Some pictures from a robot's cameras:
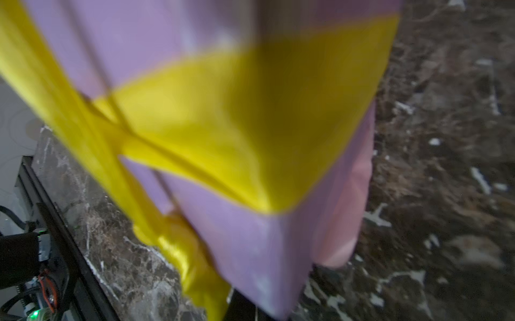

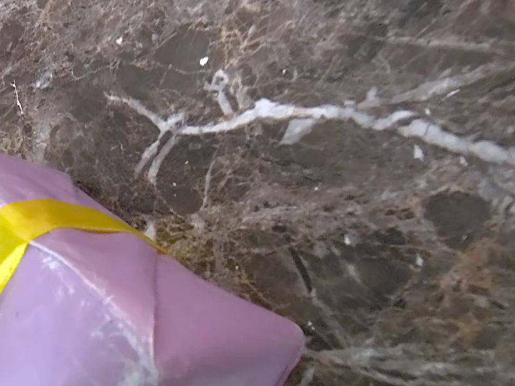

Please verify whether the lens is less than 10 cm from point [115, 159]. No
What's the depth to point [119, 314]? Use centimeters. Roughly 8.7 cm.
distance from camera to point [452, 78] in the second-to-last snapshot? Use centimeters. About 8.3 cm from the camera.
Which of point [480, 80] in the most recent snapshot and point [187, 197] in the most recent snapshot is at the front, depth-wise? Point [480, 80] in the most recent snapshot is closer.
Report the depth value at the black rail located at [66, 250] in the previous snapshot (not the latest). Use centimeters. It's about 24.5 cm away.
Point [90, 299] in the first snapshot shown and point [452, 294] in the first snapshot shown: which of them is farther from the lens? Farther: point [90, 299] in the first snapshot shown
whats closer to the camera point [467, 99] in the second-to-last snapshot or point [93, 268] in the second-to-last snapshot Should be point [467, 99] in the second-to-last snapshot.
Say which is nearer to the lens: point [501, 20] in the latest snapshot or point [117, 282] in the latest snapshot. Should be point [117, 282] in the latest snapshot.
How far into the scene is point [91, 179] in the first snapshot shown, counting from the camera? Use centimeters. I'd say 24.6 cm.
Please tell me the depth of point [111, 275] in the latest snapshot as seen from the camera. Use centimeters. It's about 9.5 cm away.
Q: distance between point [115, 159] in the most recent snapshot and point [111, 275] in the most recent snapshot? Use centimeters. About 11.5 cm.
